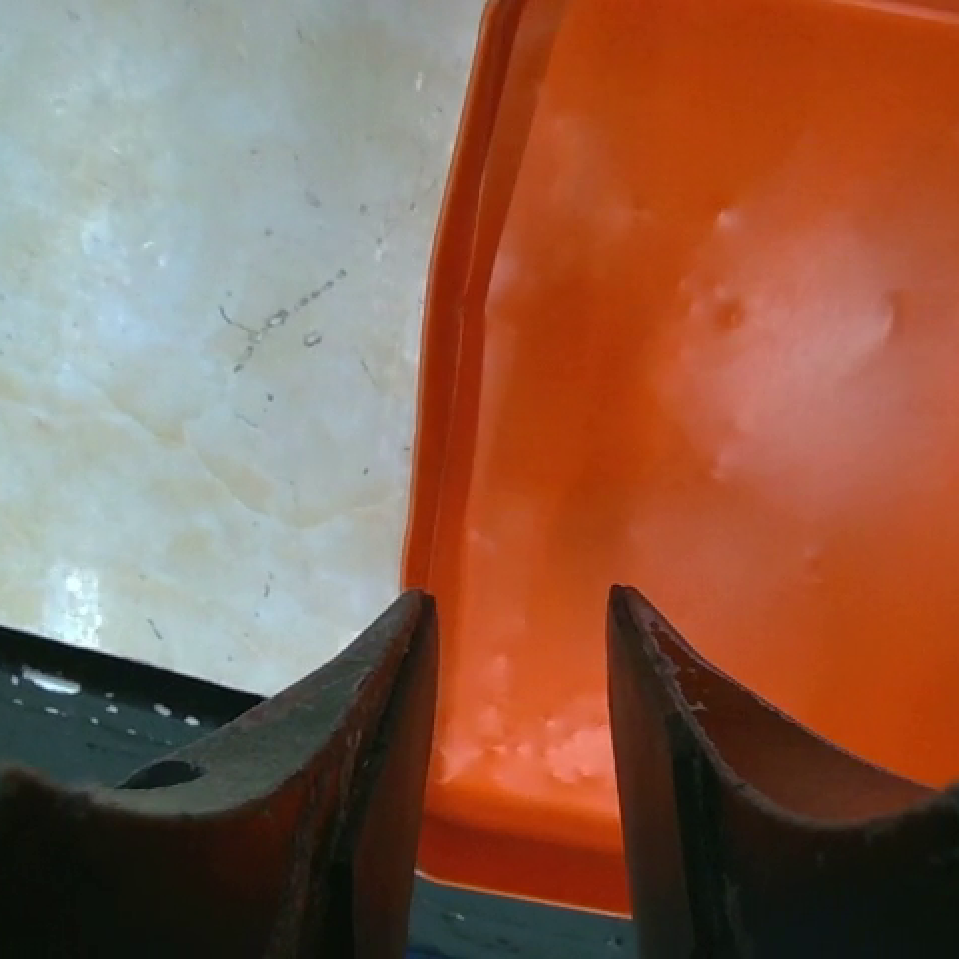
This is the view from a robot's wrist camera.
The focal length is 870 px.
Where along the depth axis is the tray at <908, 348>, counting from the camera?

16.6 cm

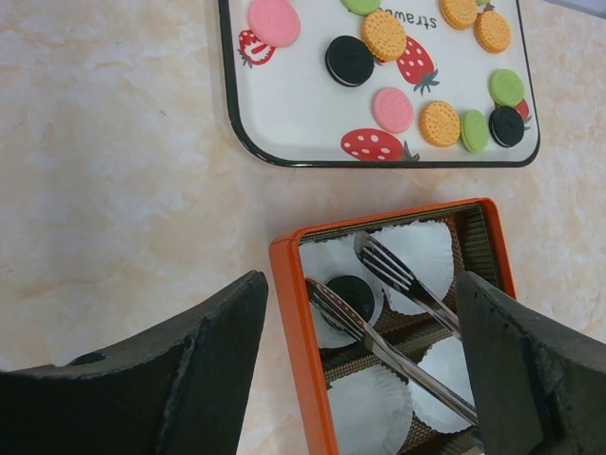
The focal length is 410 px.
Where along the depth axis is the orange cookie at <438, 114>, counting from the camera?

41.5 cm

